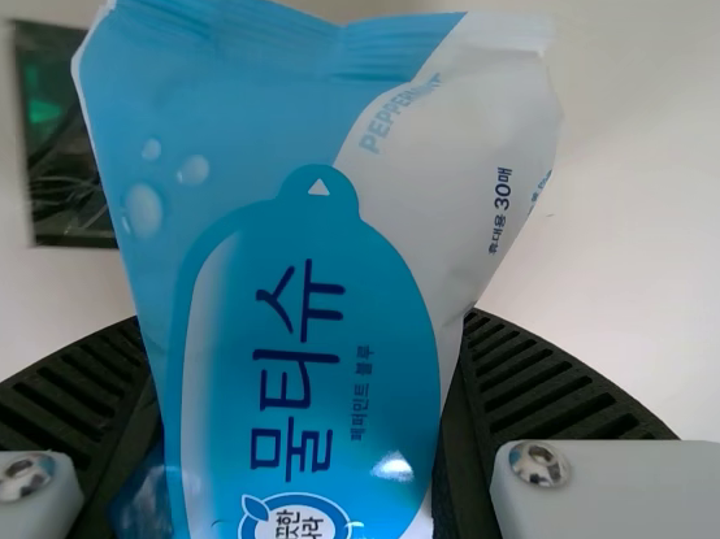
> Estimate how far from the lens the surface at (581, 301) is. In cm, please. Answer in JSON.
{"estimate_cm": 20.0}
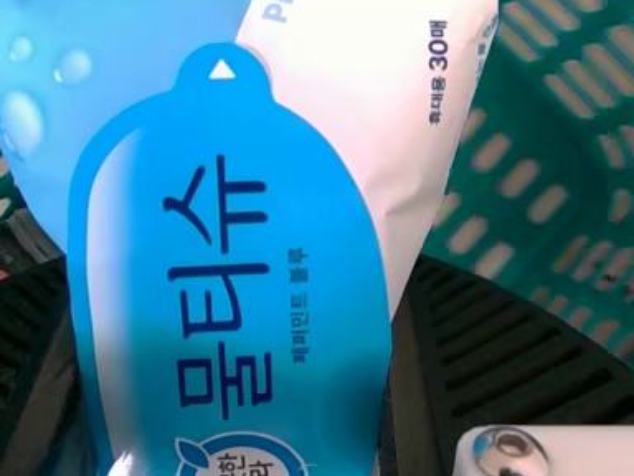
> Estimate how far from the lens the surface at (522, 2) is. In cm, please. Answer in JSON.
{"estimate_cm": 25.2}
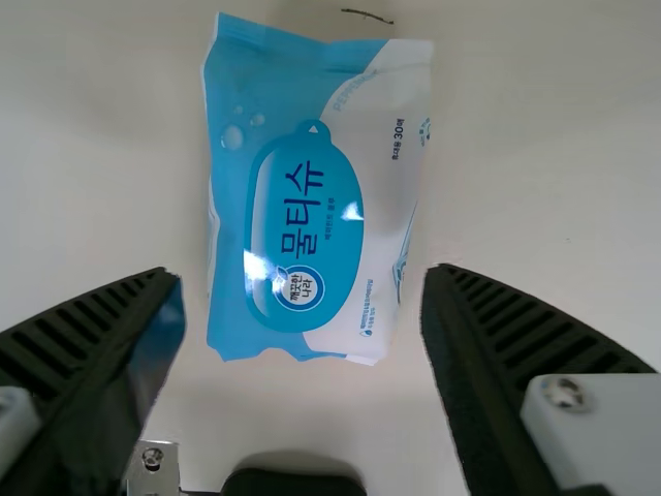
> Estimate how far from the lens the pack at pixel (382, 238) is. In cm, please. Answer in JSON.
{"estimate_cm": 14.9}
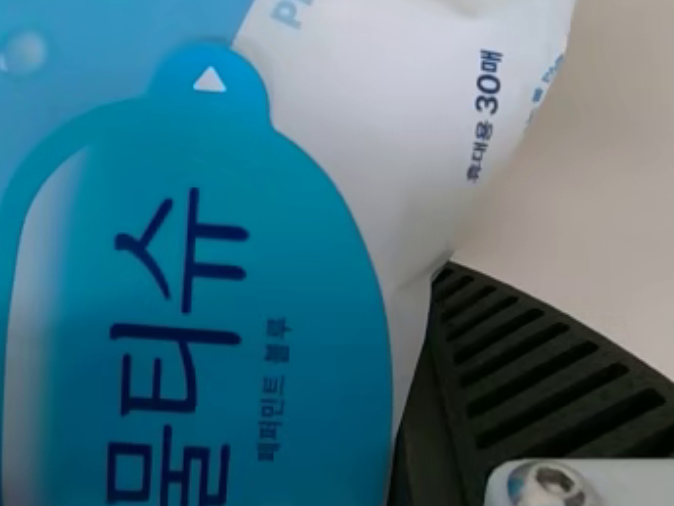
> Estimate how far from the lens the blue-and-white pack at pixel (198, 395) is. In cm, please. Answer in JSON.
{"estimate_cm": 8.4}
